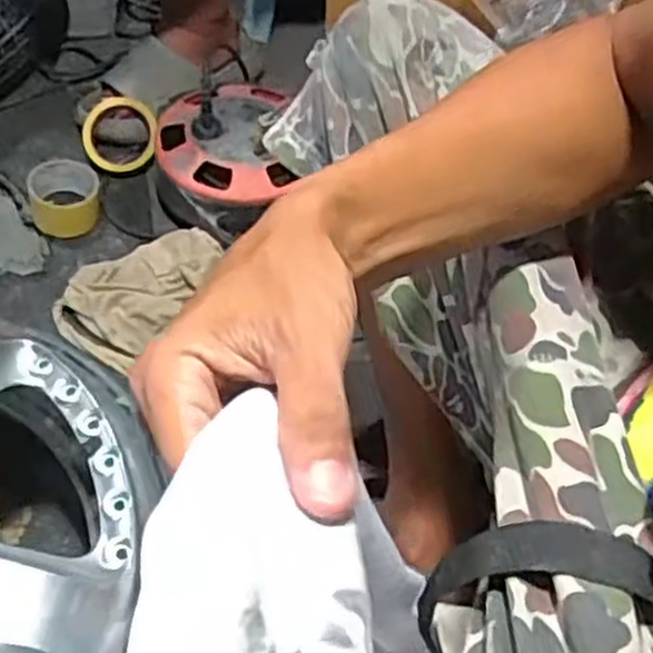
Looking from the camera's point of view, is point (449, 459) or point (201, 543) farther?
point (449, 459)

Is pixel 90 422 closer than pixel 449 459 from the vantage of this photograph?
Yes

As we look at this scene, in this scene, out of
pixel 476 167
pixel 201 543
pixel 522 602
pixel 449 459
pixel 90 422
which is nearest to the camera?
pixel 201 543

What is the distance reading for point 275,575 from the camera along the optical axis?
0.228 meters

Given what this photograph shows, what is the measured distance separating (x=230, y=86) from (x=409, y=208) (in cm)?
72.2

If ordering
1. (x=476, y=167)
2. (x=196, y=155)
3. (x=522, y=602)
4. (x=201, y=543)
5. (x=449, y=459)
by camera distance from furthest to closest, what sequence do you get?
(x=196, y=155)
(x=449, y=459)
(x=476, y=167)
(x=522, y=602)
(x=201, y=543)

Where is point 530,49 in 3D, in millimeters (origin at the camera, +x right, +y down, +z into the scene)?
(97, -133, 420)

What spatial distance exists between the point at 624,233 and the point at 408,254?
19.9 cm

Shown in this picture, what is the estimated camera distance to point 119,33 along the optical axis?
4.136 feet

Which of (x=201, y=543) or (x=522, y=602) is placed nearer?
(x=201, y=543)

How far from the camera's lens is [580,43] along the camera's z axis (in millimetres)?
419

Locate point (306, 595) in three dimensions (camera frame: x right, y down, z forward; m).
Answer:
(-0.006, 0.072, 0.228)

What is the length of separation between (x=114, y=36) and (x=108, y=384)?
75.3cm

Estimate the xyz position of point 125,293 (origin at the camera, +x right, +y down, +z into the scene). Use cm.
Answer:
(-22.3, -3.6, 93.0)

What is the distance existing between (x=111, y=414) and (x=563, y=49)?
1.440ft

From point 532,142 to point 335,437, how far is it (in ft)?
0.695

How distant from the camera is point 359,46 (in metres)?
0.543

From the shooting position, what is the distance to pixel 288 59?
1.182 metres

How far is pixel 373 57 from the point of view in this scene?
54.1 centimetres

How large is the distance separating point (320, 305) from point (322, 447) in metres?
0.058

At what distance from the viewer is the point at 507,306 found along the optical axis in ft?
1.460

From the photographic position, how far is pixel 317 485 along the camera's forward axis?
0.250 m

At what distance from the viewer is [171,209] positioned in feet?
3.409
